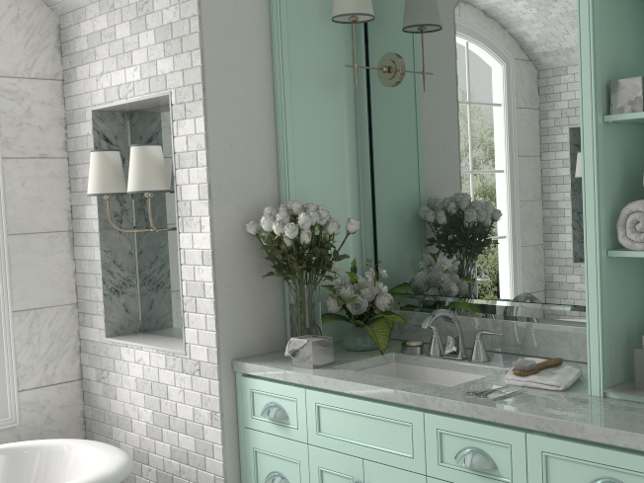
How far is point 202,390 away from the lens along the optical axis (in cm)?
368

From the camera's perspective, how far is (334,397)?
317cm

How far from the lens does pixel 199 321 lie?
12.0ft

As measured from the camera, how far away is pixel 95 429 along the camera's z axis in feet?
14.6

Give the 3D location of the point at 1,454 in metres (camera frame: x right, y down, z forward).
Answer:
(-1.40, 0.93, 3.93)

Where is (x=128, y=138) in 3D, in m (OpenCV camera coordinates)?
(-0.94, -0.50, 4.35)

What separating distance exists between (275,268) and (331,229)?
0.28m

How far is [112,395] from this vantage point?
4282 millimetres

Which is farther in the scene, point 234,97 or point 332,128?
point 332,128

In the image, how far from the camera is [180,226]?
3721 mm

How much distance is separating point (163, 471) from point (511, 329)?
170 cm

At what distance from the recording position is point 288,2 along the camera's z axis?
12.3 ft

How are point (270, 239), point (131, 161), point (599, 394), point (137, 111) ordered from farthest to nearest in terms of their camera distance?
1. point (137, 111)
2. point (131, 161)
3. point (270, 239)
4. point (599, 394)

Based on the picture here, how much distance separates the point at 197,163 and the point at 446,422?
1516 mm

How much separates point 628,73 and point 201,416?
7.15 ft

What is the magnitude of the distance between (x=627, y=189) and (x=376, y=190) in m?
1.41

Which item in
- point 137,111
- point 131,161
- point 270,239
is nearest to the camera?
point 270,239

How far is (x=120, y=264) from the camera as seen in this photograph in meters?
4.33

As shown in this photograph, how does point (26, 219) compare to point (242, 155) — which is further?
point (26, 219)

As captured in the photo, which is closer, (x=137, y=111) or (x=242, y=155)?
(x=242, y=155)

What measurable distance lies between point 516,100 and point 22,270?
2.48m

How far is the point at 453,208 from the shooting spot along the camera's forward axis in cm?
362

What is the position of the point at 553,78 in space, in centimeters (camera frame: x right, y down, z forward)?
(86, -61, 321)
